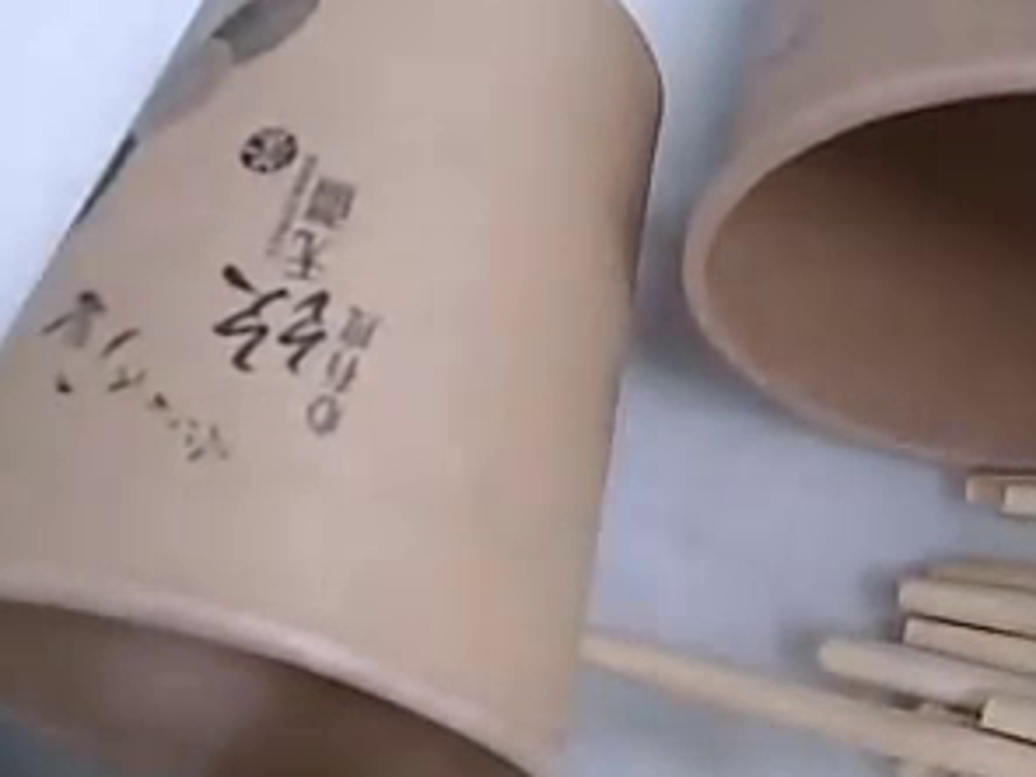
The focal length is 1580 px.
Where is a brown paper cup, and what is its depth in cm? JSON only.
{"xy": [250, 526], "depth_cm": 13.2}
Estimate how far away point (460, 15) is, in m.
0.161
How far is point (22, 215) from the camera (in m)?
0.225
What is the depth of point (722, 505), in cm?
19.8
